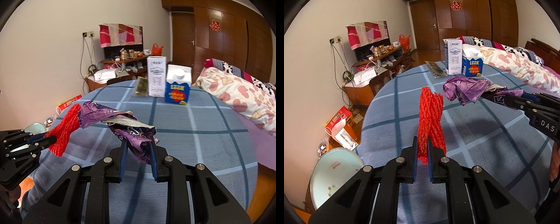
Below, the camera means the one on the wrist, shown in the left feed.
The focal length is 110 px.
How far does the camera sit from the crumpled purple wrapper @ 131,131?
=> It's 12.6 cm away.
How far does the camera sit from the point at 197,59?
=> It's 250.1 cm away.
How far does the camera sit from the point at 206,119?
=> It's 23.9 cm away.
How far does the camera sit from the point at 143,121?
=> It's 26.0 cm away.
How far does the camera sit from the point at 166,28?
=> It's 262.4 cm away.
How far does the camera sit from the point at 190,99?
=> It's 31.8 cm away.
